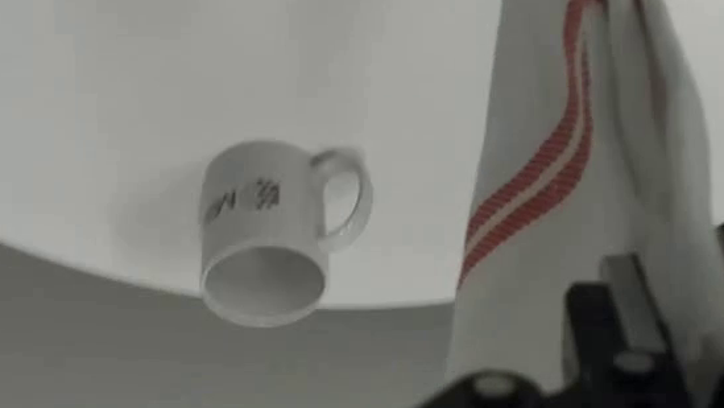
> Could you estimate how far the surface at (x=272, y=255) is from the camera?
It's 657mm away.
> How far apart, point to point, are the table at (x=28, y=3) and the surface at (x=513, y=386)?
Best guess: 543mm.
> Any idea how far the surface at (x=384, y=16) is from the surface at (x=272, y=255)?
Just about 175mm.
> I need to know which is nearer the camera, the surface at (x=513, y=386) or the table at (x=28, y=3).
It looks like the surface at (x=513, y=386) is nearer.
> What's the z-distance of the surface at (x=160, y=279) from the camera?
767mm, roughly.
